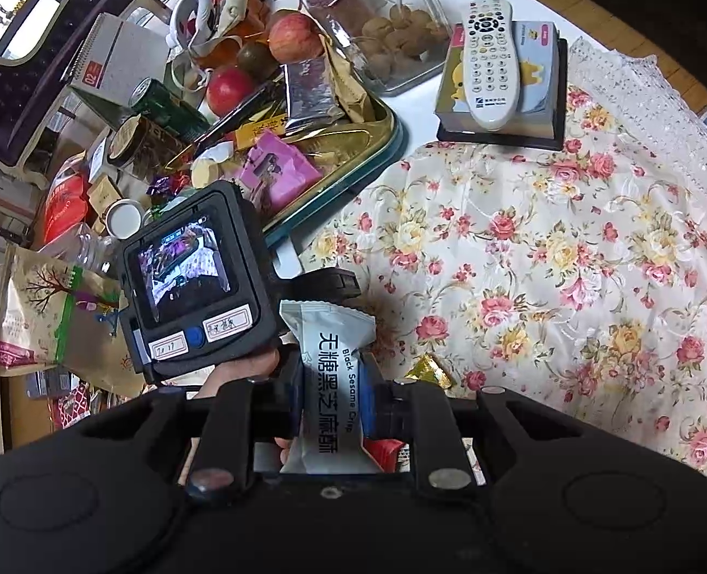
**What is the depth value of the surface at column 495, row 276? Use inches. Digits only.**
13.0

**Which is closer to where the photo was taken from, the surface at column 57, row 263 or the surface at column 478, row 13?**
surface at column 478, row 13

**From the camera, how far is the surface at column 109, row 177? Use inches. Digits only.**
22.8

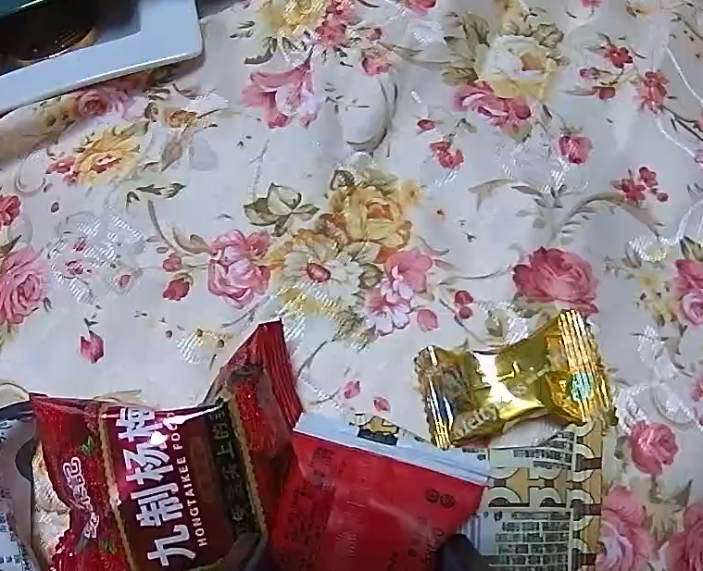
**What is the depth value of the surface at column 501, row 371? Use inches. Digits only.**
7.4

**Which is closer to where the photo was taken from, the surface at column 499, row 142 or the surface at column 26, row 440?**
surface at column 26, row 440

**From the camera, how far is the surface at column 458, row 227? Use inches. Digits only.**
8.7

